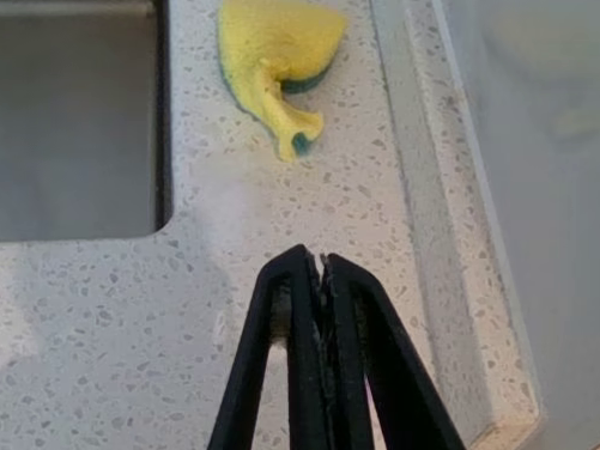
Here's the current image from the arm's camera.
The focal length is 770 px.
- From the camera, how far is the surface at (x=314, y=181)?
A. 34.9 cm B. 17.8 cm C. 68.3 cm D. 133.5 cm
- A.
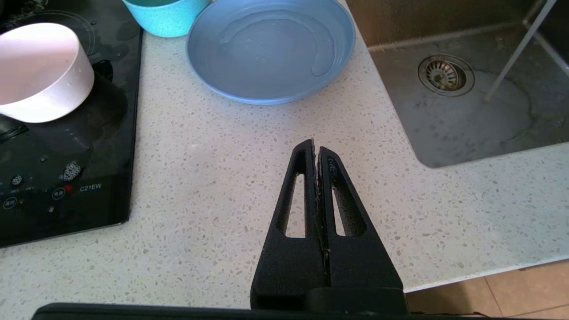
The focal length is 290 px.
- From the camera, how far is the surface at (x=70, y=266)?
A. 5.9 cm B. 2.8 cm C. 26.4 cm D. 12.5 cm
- C.
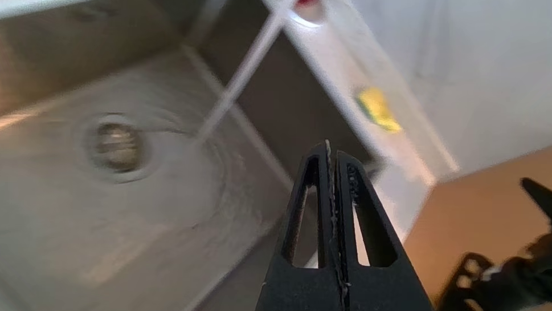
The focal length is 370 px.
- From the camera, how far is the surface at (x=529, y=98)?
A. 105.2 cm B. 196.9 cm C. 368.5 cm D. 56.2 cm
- D.
